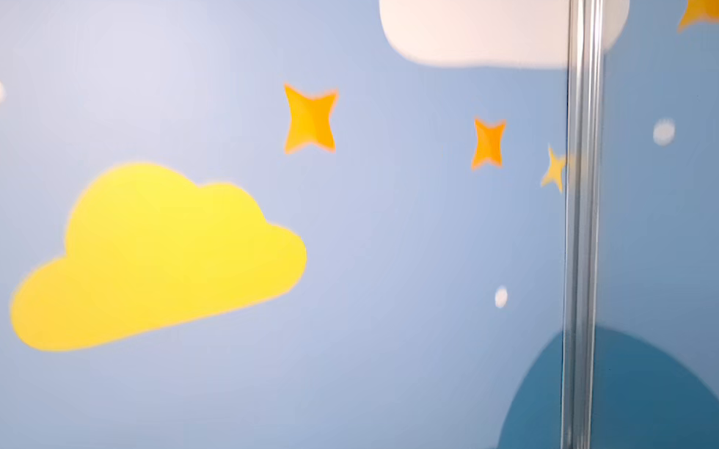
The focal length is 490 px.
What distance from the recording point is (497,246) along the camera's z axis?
2.039 feet

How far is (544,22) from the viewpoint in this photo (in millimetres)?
619

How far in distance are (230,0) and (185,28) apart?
0.043m

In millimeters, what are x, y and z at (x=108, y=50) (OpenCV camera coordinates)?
(-177, -111, 373)

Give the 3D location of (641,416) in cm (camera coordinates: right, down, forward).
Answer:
(40.3, 25.6, 66.5)

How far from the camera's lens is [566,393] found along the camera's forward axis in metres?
0.733

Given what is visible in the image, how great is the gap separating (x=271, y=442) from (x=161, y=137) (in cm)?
28.4

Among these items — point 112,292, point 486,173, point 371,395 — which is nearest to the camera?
point 112,292

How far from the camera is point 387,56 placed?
50.4 centimetres

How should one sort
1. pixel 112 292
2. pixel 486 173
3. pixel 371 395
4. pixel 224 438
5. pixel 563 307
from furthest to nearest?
pixel 563 307 → pixel 486 173 → pixel 371 395 → pixel 224 438 → pixel 112 292

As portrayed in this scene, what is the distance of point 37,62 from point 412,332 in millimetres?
410

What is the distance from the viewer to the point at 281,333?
469mm

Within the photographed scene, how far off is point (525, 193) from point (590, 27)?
0.657 ft

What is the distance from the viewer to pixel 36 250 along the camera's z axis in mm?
352

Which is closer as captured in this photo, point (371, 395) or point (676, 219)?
point (371, 395)

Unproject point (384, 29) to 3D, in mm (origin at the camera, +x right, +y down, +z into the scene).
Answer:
(24, -167, 499)

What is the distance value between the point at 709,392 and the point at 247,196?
1.967 feet

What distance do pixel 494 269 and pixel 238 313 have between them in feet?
1.098

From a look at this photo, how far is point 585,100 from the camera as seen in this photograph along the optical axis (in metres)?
0.659

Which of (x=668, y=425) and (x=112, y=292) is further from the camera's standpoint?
(x=668, y=425)

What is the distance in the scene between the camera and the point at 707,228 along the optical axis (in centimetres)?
57.7

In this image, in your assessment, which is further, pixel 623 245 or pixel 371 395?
pixel 623 245

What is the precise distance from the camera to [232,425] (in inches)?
17.66
